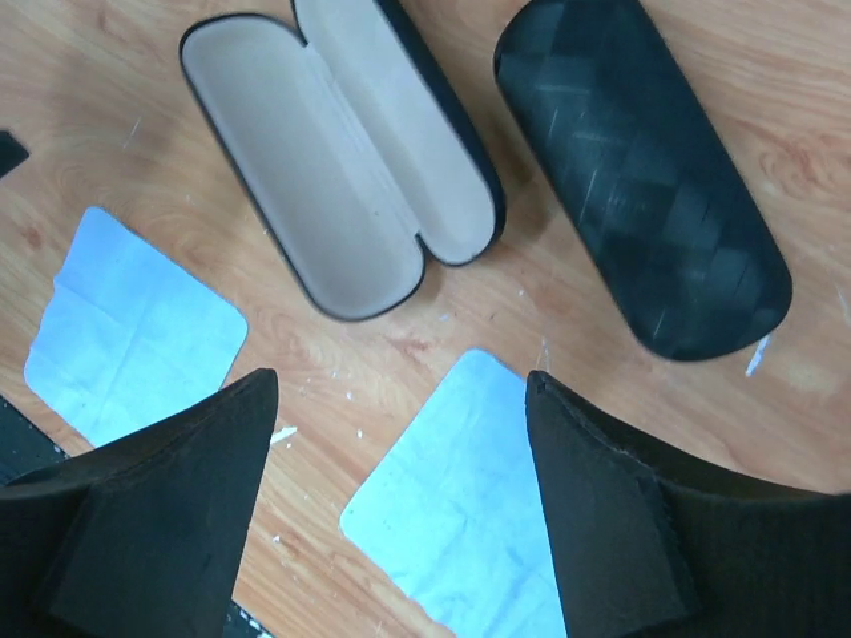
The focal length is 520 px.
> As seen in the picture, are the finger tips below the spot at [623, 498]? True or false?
false
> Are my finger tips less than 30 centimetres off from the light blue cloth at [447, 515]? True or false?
true
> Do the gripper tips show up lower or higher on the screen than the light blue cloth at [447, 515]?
higher
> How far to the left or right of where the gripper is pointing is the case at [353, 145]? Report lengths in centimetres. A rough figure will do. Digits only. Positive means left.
3
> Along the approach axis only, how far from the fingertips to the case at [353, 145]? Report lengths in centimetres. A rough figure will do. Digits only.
15
